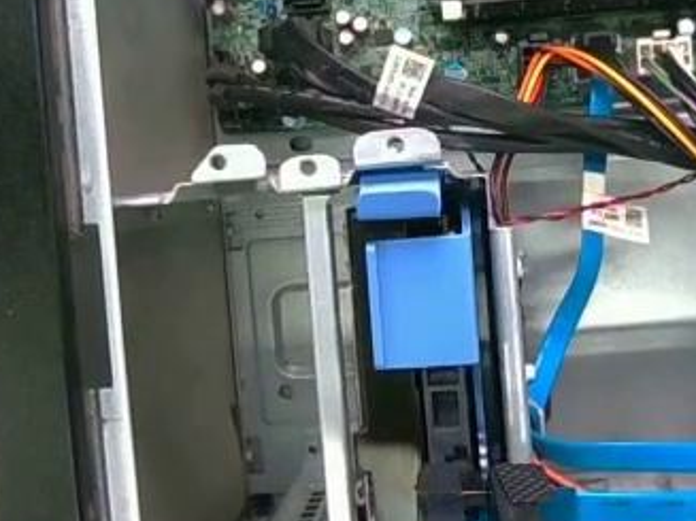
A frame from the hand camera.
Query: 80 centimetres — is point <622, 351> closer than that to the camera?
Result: Yes
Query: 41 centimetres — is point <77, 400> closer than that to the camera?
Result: Yes
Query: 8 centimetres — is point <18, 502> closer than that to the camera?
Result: No
